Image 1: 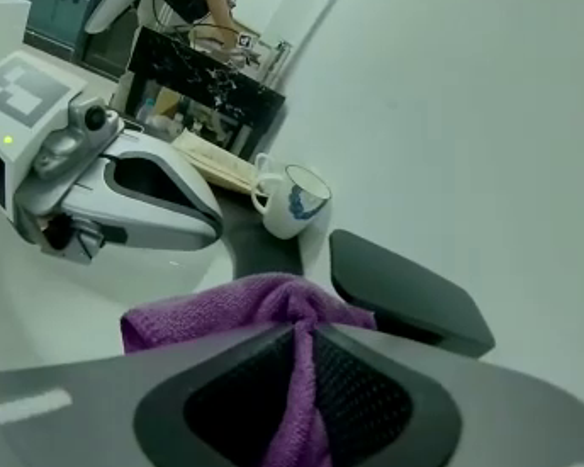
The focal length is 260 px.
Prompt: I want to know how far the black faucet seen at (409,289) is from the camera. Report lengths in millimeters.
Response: 103

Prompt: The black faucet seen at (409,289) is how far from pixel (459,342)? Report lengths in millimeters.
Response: 33

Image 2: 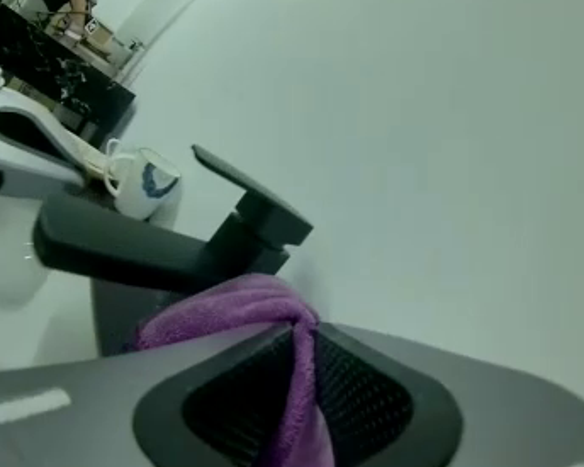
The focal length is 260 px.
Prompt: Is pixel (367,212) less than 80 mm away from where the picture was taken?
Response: No.

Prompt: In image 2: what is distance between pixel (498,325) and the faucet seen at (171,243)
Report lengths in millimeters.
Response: 207

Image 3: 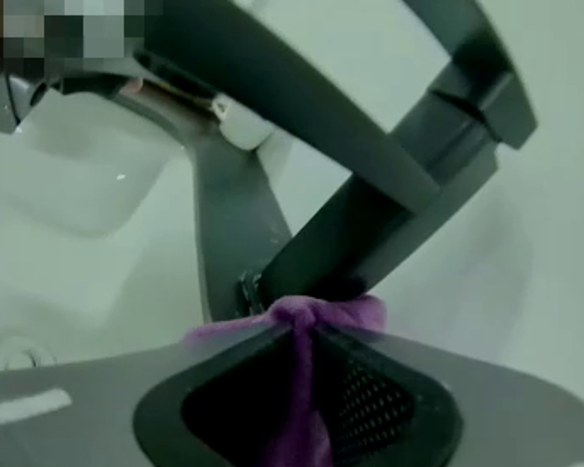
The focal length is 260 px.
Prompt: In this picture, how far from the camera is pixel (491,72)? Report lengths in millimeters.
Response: 71

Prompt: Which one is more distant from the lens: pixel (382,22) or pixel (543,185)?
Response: pixel (382,22)

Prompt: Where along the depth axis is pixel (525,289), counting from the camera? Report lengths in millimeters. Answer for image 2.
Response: 125

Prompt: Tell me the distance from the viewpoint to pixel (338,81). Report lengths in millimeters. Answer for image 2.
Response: 260

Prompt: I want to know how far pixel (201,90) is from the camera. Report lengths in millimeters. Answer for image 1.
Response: 703

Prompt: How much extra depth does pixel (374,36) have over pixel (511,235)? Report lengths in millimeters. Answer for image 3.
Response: 116

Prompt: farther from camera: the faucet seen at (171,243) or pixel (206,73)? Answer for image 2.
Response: pixel (206,73)

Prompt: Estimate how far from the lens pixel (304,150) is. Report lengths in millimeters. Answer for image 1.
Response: 518

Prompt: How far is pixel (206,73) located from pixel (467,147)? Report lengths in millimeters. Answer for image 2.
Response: 531

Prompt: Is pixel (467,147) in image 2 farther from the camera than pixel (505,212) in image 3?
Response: Yes.

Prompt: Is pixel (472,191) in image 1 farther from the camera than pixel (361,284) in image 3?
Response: Yes.

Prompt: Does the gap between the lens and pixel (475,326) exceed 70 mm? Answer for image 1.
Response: Yes.

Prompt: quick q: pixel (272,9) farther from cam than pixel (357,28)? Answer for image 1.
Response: Yes.

